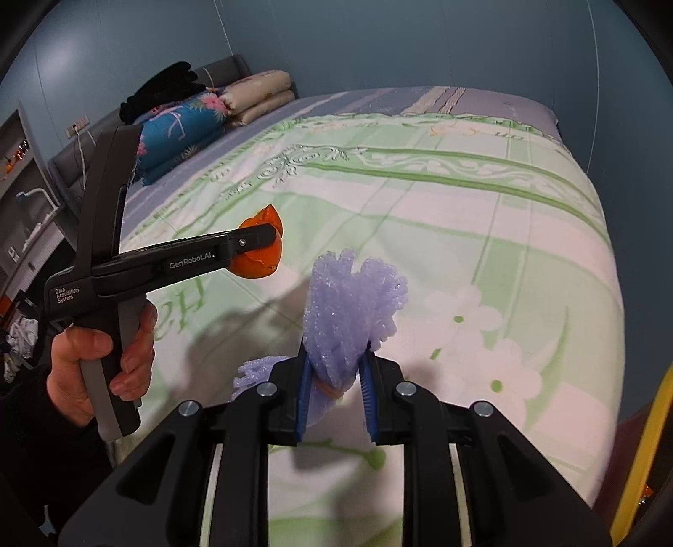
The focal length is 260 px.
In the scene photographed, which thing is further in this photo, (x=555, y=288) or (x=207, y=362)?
(x=207, y=362)

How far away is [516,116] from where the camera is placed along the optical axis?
0.59m

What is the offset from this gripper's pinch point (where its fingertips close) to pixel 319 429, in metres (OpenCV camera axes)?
(-0.013, 0.075, 0.032)

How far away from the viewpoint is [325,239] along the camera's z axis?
319mm

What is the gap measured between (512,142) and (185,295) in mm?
604

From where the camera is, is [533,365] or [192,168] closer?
[533,365]

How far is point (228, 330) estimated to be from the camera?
0.818 feet

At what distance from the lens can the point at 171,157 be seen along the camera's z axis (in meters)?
1.15

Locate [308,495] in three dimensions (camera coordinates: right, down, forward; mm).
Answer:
(-18, 149, 126)

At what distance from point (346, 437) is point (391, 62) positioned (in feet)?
5.76

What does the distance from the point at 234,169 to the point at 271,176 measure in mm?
196

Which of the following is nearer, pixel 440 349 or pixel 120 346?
pixel 120 346

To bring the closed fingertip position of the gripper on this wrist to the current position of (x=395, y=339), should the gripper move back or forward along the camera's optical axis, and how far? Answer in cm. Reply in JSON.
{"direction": "forward", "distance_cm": 6.9}

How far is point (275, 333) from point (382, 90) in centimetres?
155.5

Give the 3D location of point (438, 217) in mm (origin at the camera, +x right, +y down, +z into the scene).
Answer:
(121, -66, 282)

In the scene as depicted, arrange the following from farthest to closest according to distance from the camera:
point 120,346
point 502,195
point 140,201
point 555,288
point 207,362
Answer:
point 140,201, point 502,195, point 207,362, point 555,288, point 120,346

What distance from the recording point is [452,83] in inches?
41.88

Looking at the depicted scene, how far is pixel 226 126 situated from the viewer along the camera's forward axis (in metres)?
1.40

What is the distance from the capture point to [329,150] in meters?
0.53

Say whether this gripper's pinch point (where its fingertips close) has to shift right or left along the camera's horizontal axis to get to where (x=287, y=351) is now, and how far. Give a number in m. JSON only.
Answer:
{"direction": "left", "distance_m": 0.044}

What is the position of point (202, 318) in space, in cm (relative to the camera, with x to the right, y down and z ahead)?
(-15.7, 5.3, 27.3)

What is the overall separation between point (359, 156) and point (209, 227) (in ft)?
1.04

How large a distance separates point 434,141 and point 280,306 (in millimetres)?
406

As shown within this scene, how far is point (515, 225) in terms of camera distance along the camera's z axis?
229mm

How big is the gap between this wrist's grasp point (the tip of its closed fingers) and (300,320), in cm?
11.7

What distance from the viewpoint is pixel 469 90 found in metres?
0.96

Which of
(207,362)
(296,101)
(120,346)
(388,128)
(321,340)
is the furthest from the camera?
(296,101)
